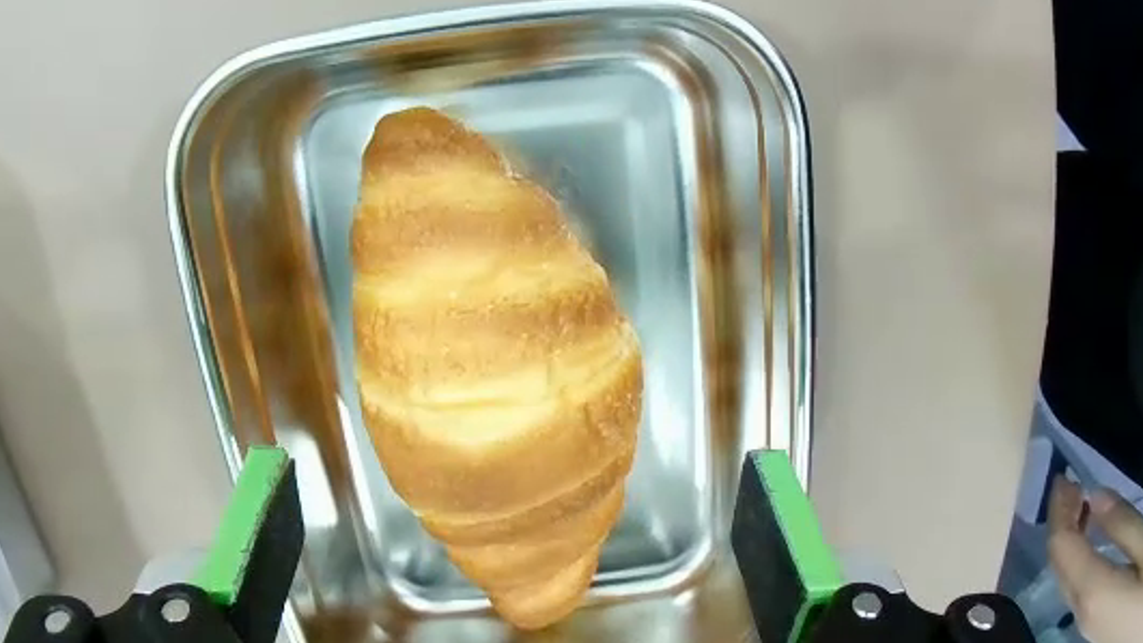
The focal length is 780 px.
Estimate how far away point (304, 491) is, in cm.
18.8
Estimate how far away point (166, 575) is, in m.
0.098
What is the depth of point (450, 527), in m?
0.176
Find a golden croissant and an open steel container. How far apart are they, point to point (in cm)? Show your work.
Golden croissant: at (494, 351), depth ≈ 16.4 cm
Open steel container: at (771, 149), depth ≈ 15.5 cm
Gap in the image plane ≈ 7.2 cm
Depth gap = 16.4 − 15.5 = 0.9 cm
Straight-line distance = √(gap in the image plane² + depth gap²) = √(7.2² + 0.9²) = 7.3 cm
